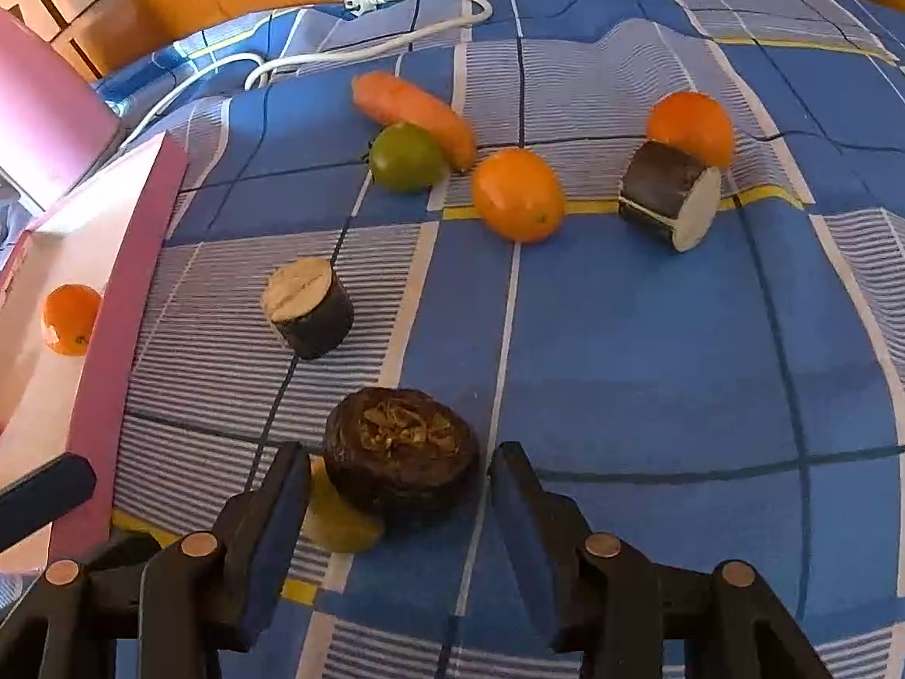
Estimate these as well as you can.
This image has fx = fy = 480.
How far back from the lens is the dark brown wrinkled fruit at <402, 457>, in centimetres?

10.9 cm

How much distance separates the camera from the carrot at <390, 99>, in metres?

0.234 m

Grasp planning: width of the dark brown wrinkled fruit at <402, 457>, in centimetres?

3.8 cm

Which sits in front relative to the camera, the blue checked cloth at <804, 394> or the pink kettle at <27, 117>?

the blue checked cloth

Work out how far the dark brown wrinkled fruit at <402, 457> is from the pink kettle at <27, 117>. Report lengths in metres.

0.478 m

